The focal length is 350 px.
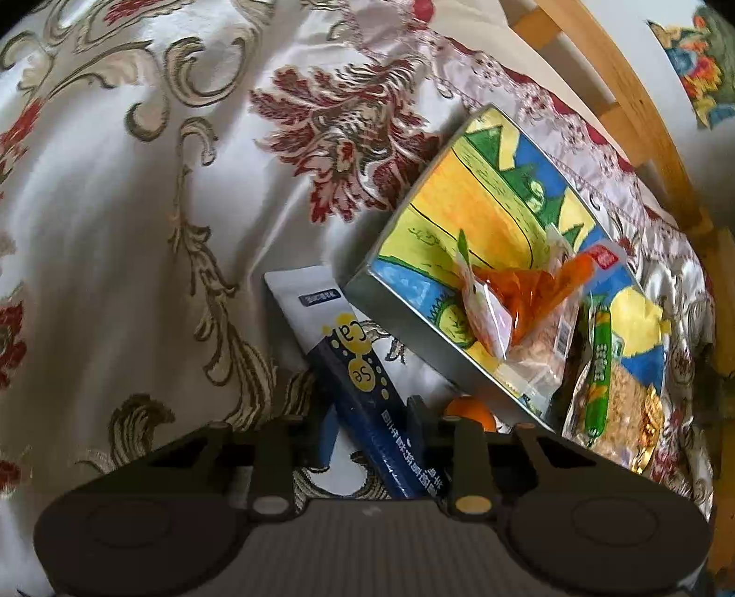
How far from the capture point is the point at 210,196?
5.94 inches

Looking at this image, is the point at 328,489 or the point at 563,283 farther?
the point at 563,283

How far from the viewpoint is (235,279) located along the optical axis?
146mm

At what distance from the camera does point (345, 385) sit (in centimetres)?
14.4

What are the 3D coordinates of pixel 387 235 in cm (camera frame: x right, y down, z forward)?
(1.0, -3.3, 17.7)

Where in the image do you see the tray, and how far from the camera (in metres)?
(403, 319), 0.170 metres

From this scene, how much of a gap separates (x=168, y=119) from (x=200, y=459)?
13.8cm

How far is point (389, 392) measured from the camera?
0.493 ft

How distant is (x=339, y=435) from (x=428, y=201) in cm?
16.7

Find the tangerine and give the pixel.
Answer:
(470, 410)

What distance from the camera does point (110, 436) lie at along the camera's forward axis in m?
0.094

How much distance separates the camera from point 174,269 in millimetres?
130

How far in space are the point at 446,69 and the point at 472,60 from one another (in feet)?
0.124

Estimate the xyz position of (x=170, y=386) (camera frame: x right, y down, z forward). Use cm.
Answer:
(-7.7, 3.3, 11.6)

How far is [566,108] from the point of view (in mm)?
318

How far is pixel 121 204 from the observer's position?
105 millimetres

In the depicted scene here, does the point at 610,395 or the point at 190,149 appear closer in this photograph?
the point at 190,149

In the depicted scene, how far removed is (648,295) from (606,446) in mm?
283

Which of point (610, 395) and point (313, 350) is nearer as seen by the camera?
point (313, 350)
